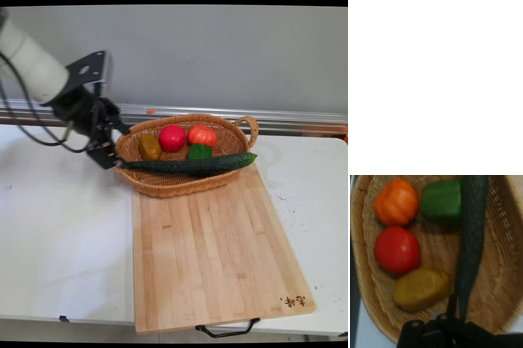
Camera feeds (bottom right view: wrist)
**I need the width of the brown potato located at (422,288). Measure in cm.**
6.3

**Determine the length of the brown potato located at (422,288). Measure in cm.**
9.2

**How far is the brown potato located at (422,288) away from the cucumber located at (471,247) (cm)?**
9.7

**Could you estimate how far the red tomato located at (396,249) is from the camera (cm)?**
33.0

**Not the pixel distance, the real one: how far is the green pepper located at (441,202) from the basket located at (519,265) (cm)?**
15.1

